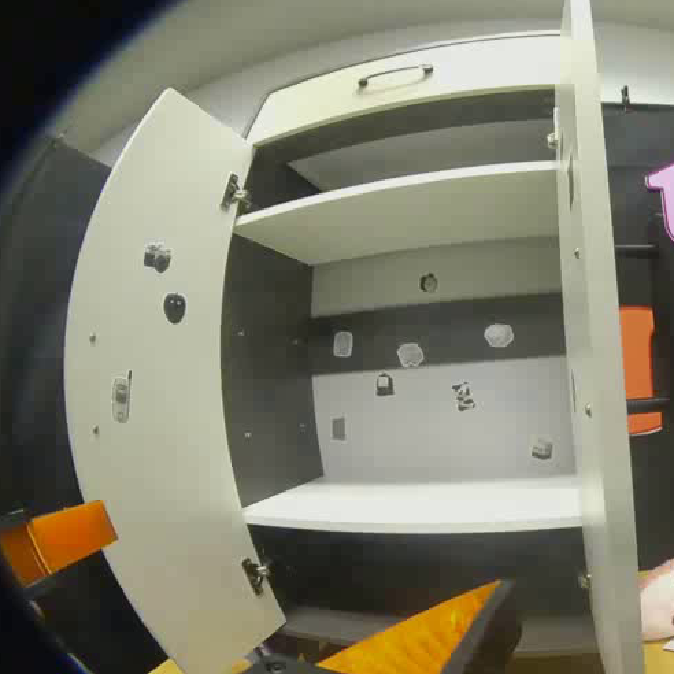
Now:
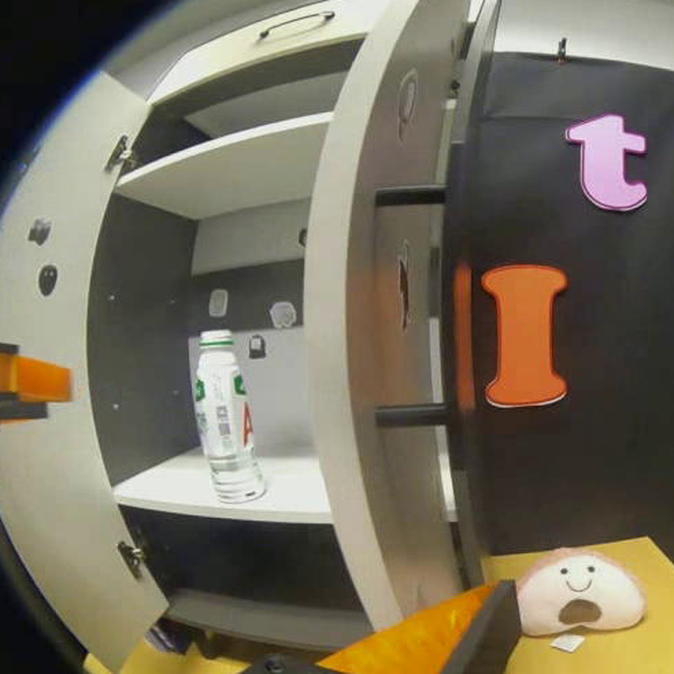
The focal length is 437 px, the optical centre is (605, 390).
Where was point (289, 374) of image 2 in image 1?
[420, 409]
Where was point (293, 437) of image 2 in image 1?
[419, 466]
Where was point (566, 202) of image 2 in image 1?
[654, 246]
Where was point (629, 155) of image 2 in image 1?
out of view
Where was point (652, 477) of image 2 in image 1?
out of view
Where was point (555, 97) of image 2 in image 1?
[629, 146]
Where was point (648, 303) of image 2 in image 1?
out of view
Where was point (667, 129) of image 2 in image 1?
out of view
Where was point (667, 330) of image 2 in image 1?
out of view
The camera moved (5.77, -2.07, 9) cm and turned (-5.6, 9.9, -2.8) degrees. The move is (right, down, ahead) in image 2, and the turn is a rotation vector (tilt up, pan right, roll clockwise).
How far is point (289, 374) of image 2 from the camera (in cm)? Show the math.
Same point in image 1: (420, 409)
Lens distortion: too large to triangulate
Depth by eye ≈ 58.0 cm
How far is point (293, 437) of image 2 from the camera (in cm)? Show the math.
Same point in image 1: (419, 466)
Lens distortion: too large to triangulate
Depth by eye ≈ 59.0 cm
